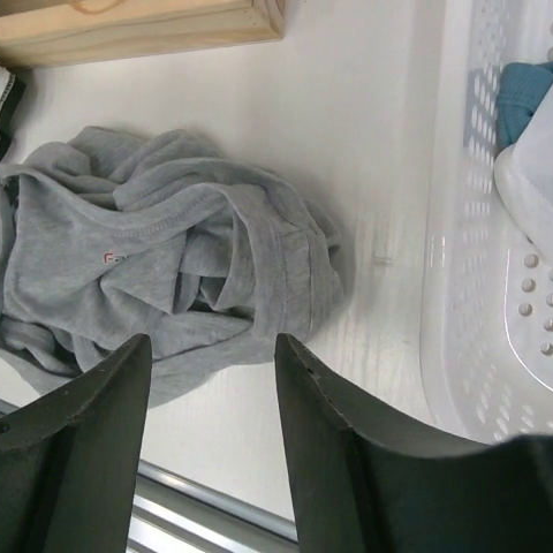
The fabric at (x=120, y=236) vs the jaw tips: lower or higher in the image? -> Higher.
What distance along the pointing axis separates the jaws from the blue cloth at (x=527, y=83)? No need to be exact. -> Approximately 11cm.
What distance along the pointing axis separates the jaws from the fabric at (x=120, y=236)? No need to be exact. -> Approximately 10cm.
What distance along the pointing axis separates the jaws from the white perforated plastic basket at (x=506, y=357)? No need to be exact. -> Approximately 3cm.
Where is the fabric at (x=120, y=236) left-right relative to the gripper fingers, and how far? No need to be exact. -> Left 5cm.
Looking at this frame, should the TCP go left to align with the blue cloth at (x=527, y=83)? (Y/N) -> N.
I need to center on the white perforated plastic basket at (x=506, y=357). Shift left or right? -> Right.
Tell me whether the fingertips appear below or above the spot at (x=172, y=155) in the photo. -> Below.
